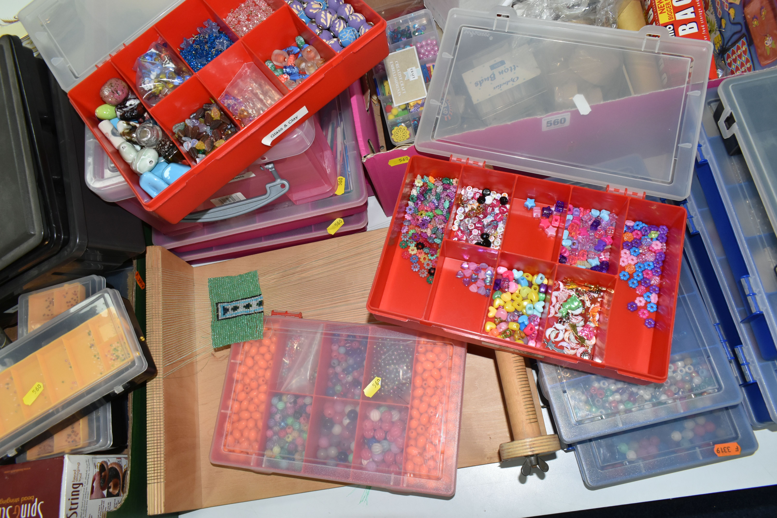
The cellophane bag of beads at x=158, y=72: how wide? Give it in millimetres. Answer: The true width of the cellophane bag of beads at x=158, y=72 is 59 millimetres.
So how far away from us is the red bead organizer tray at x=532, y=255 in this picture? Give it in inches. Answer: From the lens, the red bead organizer tray at x=532, y=255 is about 21.6 inches away.
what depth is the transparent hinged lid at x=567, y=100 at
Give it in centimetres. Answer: Relative to the camera, the transparent hinged lid at x=567, y=100 sits at a depth of 52.2 centimetres.
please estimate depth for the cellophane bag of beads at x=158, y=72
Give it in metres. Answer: From the viewpoint of this photo, the cellophane bag of beads at x=158, y=72 is 0.489 metres away.
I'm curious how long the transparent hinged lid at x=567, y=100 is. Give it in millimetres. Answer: In the real world, the longest dimension of the transparent hinged lid at x=567, y=100 is about 268 millimetres.
